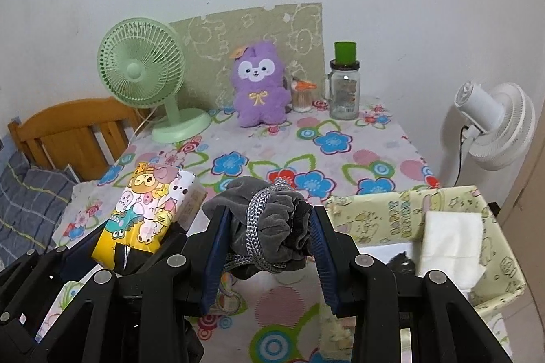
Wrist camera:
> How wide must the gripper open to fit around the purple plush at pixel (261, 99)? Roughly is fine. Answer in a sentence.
I'd estimate 0.12 m.
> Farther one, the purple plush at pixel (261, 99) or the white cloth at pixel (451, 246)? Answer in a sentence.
My answer is the purple plush.
